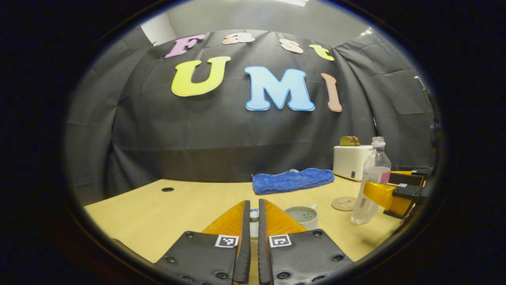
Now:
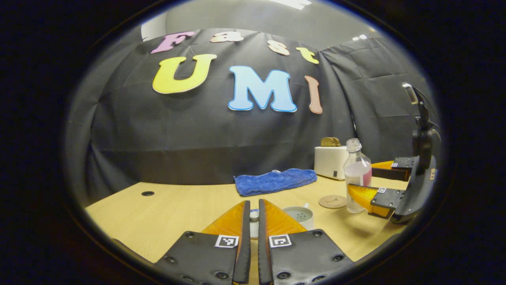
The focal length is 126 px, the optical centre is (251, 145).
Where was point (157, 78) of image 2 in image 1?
[175, 81]
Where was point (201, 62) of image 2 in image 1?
[216, 65]
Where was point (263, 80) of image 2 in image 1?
[279, 79]
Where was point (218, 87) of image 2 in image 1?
[234, 88]
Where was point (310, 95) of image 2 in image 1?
[329, 93]
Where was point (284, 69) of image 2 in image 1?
[299, 67]
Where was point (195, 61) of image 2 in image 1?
[210, 64]
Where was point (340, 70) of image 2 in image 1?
[357, 66]
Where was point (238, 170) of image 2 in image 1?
[256, 168]
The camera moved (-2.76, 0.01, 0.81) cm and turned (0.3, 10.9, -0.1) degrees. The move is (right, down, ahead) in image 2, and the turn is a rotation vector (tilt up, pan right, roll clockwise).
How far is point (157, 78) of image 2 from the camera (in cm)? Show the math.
Match in image 1: (175, 81)
Lens distortion: too large to triangulate
Depth: about 43.5 cm
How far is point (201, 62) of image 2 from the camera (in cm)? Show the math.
Match in image 1: (216, 65)
Lens distortion: too large to triangulate
Depth: about 50.6 cm
